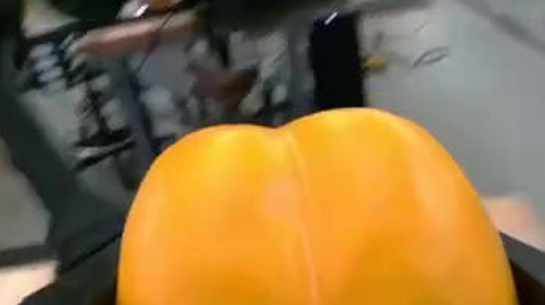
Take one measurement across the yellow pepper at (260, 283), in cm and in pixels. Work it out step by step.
Real size ≈ 6.0 cm
Edge pixels: (118, 283), (512, 283)
Apparent size = 512 - 118 = 394 px
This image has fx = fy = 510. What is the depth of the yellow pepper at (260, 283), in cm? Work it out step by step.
Depth = focal length × real size / apparent size = 510 × 6.0 / 394 = 7.8 cm
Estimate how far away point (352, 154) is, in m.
0.081
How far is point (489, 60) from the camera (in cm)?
275.0
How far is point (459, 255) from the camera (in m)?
0.073
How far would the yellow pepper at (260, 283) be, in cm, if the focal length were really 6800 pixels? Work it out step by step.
Depth = focal length × real size / apparent size = 6800 × 6.0 / 394 = 103.6 cm
